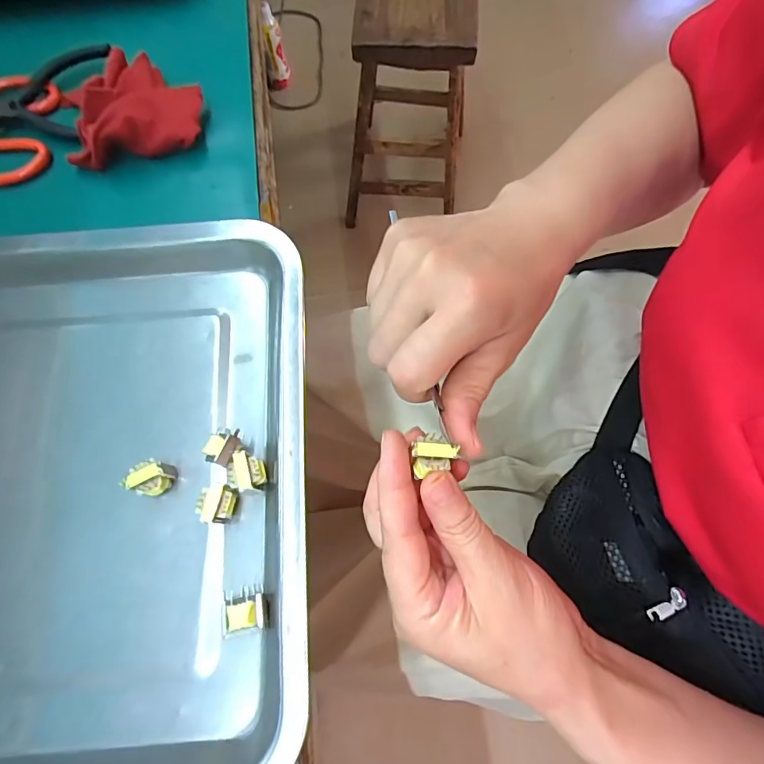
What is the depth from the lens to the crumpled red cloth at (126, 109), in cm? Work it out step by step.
Edge pixels: (65, 102), (203, 102)
True size parallel to the image plane ~ 9.5 cm
Size in pixels = 203 - 65 = 138 px
Focal length ~ 460 px
Distance = focal length * true size / size in pixels = 460 * 9.5 / 138 = 31.7 cm
